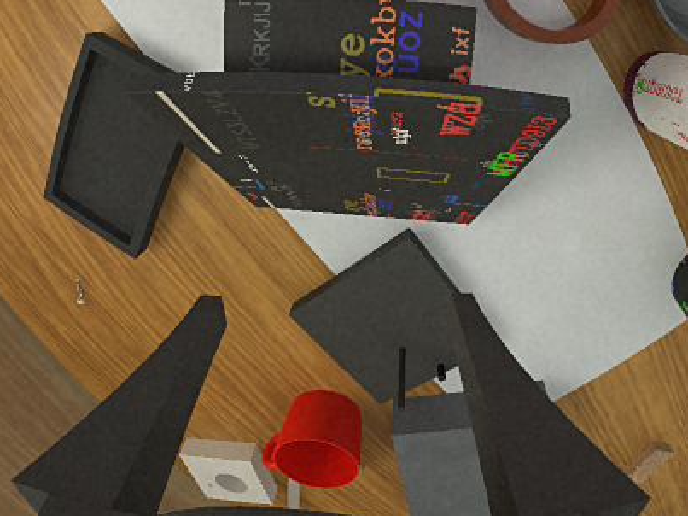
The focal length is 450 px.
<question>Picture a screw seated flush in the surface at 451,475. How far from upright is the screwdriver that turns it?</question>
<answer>0 degrees</answer>
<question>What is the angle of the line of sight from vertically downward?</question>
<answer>29 degrees</answer>
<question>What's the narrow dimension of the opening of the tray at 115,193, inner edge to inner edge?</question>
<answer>8.8 cm</answer>
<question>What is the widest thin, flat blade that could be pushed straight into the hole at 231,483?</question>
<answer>4.0 cm</answer>
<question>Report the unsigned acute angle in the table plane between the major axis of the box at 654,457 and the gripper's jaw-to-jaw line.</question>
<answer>68 degrees</answer>
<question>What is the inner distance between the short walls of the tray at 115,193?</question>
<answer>13.3 cm</answer>
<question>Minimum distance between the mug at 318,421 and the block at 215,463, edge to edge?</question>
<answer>3.8 cm</answer>
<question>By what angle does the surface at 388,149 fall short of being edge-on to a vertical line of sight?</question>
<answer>35 degrees</answer>
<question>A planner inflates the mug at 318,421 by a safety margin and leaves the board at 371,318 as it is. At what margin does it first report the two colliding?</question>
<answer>2.9 cm</answer>
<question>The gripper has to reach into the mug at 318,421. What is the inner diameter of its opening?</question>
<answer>7.5 cm</answer>
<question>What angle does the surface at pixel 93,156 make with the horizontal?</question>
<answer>0 degrees</answer>
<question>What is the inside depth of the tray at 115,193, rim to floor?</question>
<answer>1.2 cm</answer>
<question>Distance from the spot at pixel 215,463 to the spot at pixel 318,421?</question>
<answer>17.3 cm</answer>
